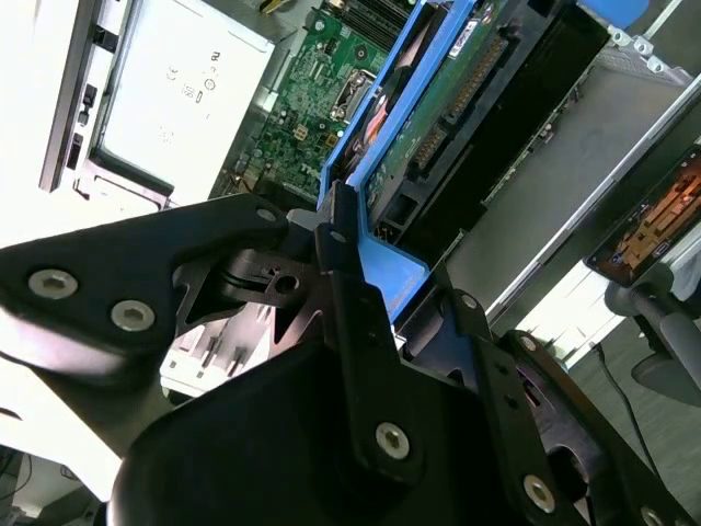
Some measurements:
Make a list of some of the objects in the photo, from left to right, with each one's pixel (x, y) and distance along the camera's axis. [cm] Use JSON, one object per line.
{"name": "green circuit board", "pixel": [334, 67], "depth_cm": 39.5}
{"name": "green circuit board", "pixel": [472, 56], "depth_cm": 11.5}
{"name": "smartphone", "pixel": [656, 224], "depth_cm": 48.5}

